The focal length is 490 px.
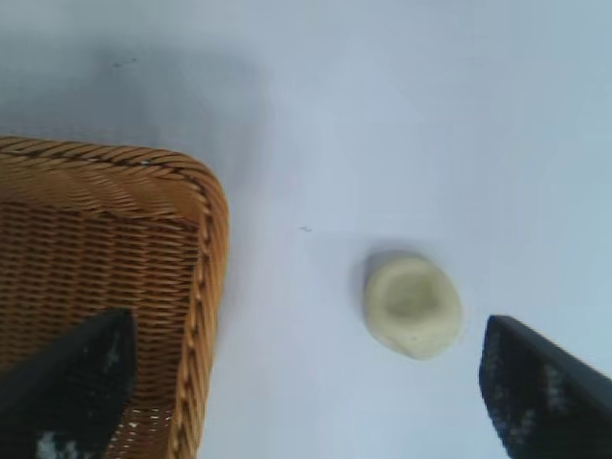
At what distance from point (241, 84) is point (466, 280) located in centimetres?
20.2

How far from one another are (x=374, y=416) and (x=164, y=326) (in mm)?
149

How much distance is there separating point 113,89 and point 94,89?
0.014m

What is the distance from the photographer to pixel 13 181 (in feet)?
0.989

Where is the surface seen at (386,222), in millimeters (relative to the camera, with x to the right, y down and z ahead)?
(52, 2, 326)

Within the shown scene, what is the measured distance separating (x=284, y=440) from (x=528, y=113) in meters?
0.267

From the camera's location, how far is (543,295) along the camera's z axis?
314 mm

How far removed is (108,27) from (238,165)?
14.0cm

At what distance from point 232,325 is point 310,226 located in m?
0.084

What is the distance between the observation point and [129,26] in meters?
0.355

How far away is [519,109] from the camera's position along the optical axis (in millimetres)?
327

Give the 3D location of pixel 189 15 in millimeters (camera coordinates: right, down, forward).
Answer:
(-85, -145, 353)

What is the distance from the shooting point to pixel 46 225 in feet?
1.118

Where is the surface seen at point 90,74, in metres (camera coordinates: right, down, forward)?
(-0.156, -0.104, 0.353)

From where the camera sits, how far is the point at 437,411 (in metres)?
0.312

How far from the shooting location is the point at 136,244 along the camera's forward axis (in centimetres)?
33.4

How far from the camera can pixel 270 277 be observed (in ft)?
1.079

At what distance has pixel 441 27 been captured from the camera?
0.338 m
